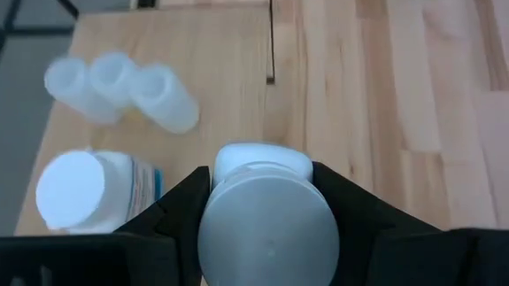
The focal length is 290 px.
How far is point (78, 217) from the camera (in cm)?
14.2
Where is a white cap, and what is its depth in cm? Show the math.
Position in the image: (266, 232)
Edge pixels: (200, 226), (336, 226)
Apparent size = 336 - 200 = 136 px
Real size ≈ 3.7 cm
Depth = focal length · real size / apparent size = 290 · 3.7 / 136 = 7.9 cm
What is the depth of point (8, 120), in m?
1.458
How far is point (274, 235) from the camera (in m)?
0.074
